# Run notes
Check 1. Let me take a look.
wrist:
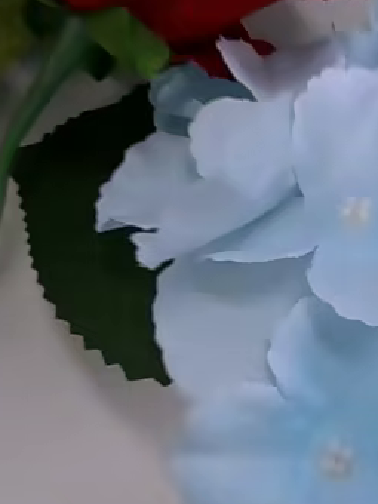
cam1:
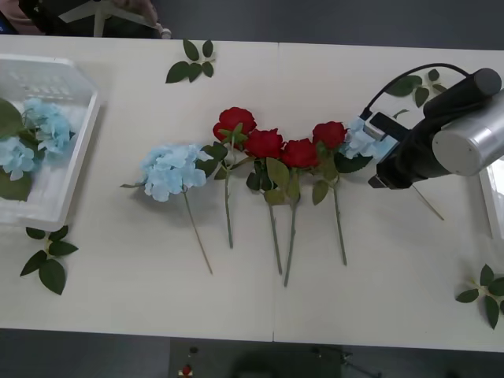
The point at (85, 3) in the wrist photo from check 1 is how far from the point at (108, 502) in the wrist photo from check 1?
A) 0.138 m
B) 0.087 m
A
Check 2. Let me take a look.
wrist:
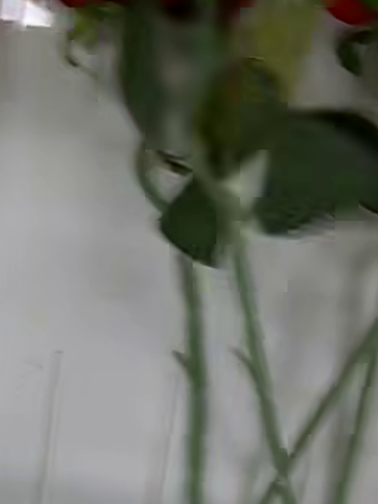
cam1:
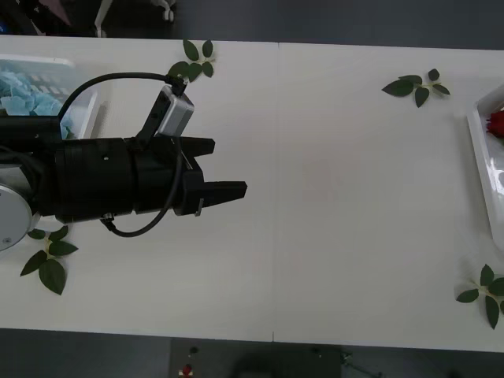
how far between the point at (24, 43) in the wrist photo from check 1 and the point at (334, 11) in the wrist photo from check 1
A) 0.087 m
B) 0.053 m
A
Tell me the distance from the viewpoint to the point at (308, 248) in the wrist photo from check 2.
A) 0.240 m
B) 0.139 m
A
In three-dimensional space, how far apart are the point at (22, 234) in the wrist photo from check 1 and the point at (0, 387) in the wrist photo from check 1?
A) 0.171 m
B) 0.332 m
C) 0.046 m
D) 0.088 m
C
